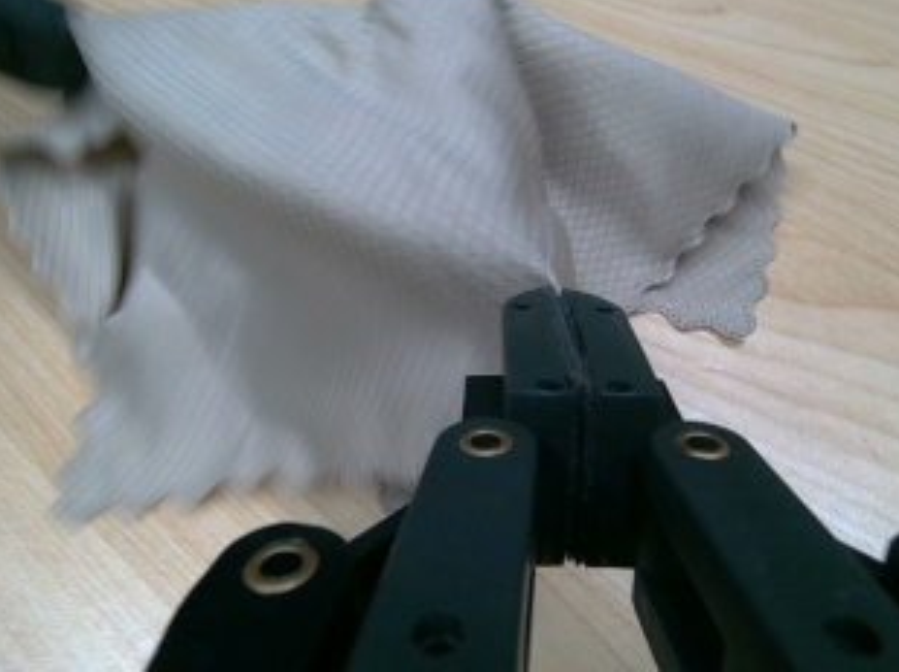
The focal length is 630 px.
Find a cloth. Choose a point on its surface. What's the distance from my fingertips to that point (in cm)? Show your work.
Where the fingertips would meet: at (555, 359), depth ~ 11.2 cm
Cloth: at (327, 237), depth ~ 12.4 cm
Ahead = object depth - fingertip depth = 12.4 - 11.2 = 1.2 cm
Right of the fingertips ~ -4.4 cm
Down from the fingertips ~ -2.3 cm
Straight-line distance = sqrt(ahead**2 + right**2 + down**2) = sqrt(1.2**2 + (-4.4)**2 + (-2.3)**2) = 5.1 cm
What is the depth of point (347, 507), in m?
0.14
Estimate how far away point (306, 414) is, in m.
0.15
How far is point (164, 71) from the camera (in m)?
0.15
